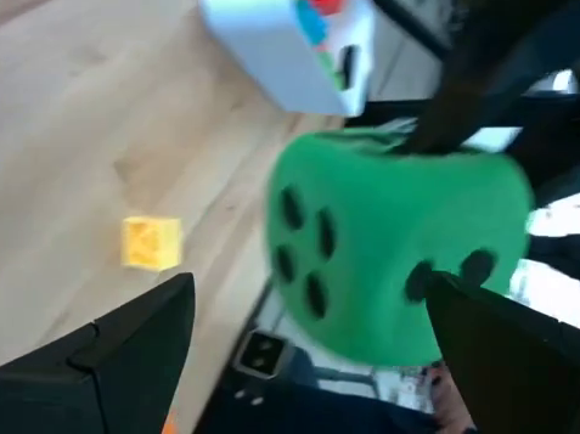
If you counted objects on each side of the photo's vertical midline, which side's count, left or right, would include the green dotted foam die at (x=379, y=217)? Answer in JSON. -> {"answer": "right"}
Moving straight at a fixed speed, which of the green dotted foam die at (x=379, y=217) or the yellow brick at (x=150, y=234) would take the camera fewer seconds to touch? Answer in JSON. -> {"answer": "the green dotted foam die"}
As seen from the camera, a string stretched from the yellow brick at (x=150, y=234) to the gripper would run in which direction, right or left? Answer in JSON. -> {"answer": "right"}
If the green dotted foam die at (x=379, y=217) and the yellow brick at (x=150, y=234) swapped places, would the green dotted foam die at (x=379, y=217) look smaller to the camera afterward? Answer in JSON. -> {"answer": "yes"}
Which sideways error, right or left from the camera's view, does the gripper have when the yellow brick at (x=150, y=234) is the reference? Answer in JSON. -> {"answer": "right"}
